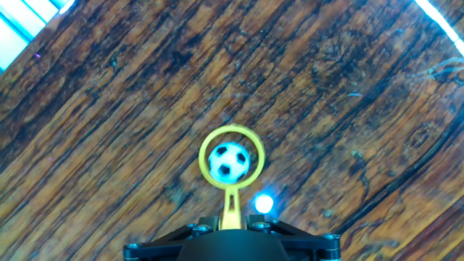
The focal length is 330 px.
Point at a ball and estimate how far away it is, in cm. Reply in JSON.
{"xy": [229, 156], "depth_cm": 26.6}
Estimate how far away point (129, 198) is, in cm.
29.9
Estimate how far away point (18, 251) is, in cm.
29.8
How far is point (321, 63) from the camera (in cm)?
29.7
